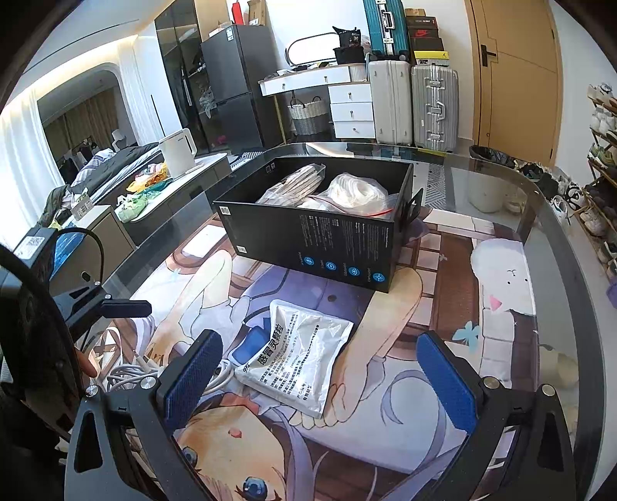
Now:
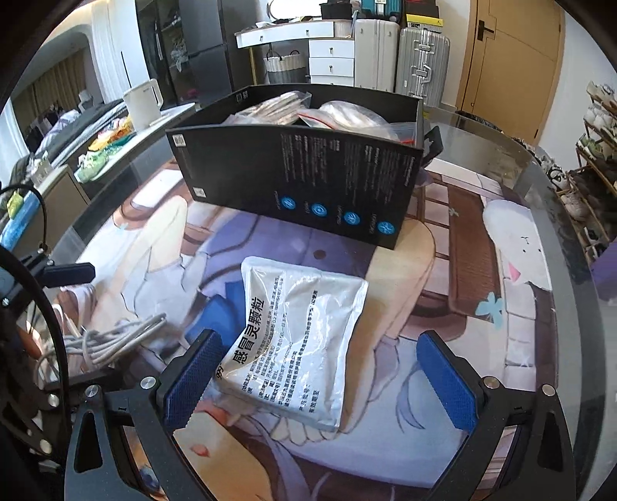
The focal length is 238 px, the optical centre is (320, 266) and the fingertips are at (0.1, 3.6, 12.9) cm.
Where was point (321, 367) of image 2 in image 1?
[314, 371]
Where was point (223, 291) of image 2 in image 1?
[262, 323]
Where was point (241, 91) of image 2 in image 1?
[269, 163]
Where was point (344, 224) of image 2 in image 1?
[349, 276]
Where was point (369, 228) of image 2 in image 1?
[367, 278]
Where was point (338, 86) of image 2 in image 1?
[349, 152]
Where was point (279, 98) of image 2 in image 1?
[299, 172]
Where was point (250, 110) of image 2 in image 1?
[277, 185]
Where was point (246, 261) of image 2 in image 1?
[274, 302]
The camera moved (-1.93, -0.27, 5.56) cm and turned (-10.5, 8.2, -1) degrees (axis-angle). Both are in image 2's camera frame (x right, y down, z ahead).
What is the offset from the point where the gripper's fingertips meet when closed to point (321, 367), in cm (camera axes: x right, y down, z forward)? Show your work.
Same point in image 1: (314, 371)
Lens distortion: too large to triangulate
Depth ≈ 10.6 cm
Right of the camera ≈ 0.0 cm
Down from the camera ≈ 4.8 cm
Offset = (right, down, depth) - fingertips = (0.0, 4.8, 10.6) - (0.1, 3.6, 12.9) = (-0.1, 1.2, -2.3) cm
Would the fingertips close on that exact spot? maybe
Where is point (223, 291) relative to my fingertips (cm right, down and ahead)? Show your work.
Same point in image 1: (262, 323)
Lens distortion: too large to triangulate
Depth ≈ 13.7 cm
Right of the camera ≈ -5.9 cm
Down from the camera ≈ 1.5 cm
Offset = (right, down, depth) - fingertips = (-5.9, 1.5, 13.7) - (0.1, 3.6, 12.9) = (-6.0, -2.1, 0.8) cm
Would the fingertips close on that exact spot? no
